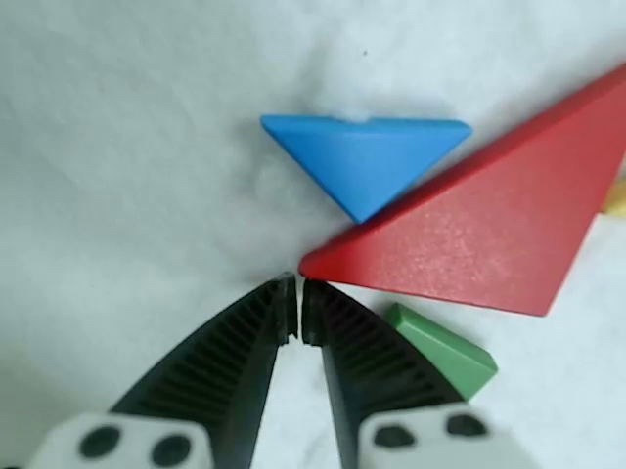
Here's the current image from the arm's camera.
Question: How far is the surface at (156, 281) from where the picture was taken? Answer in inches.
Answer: I'd say 4.8 inches.

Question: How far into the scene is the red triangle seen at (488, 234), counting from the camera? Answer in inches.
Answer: Around 4.4 inches.

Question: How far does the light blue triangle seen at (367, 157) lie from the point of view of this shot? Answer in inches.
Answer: The camera is 4.0 inches from the light blue triangle seen at (367, 157).

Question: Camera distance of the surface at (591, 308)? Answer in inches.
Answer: Maybe 5.1 inches.

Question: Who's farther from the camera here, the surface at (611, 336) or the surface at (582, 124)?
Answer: The surface at (611, 336) is further away.

